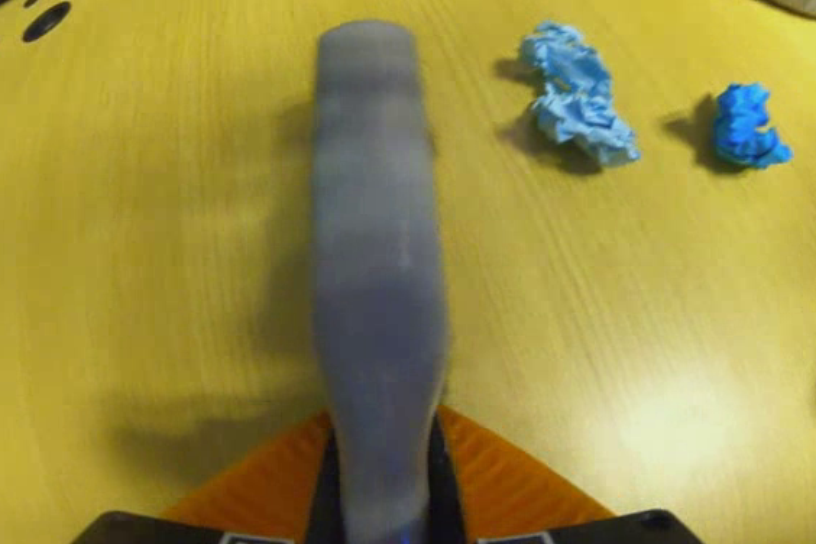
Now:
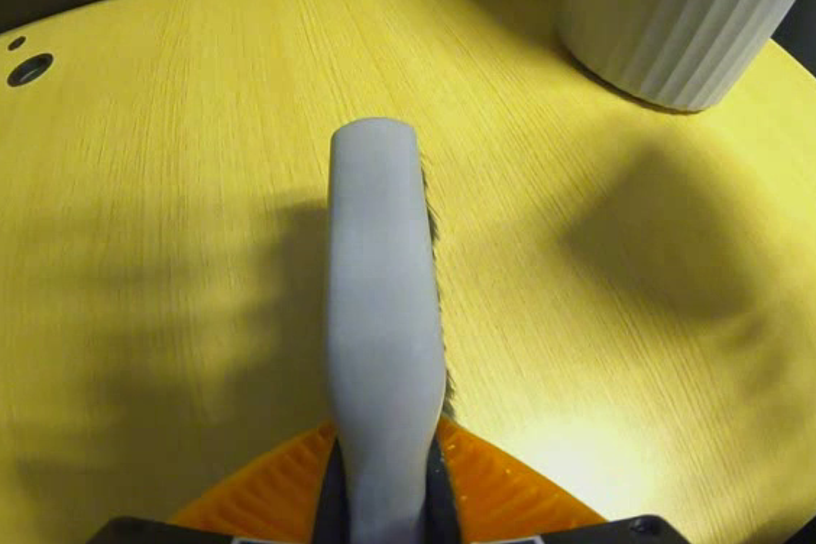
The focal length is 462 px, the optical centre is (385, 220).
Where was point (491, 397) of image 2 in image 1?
[645, 390]
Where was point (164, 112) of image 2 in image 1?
[200, 41]
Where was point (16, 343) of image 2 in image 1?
[39, 341]
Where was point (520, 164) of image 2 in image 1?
[655, 82]
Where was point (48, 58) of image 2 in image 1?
[65, 7]
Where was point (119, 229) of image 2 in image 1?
[151, 188]
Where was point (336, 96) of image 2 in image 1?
[416, 4]
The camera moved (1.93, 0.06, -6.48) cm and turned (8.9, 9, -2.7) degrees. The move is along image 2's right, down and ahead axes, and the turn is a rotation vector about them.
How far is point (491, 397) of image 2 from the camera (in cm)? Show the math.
Match in image 1: (645, 390)
Lens distortion: too large to triangulate
Depth by eye ≈ 20.8 cm
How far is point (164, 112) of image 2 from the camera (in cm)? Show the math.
Match in image 1: (200, 41)
Lens distortion: too large to triangulate
Depth by eye ≈ 29.8 cm
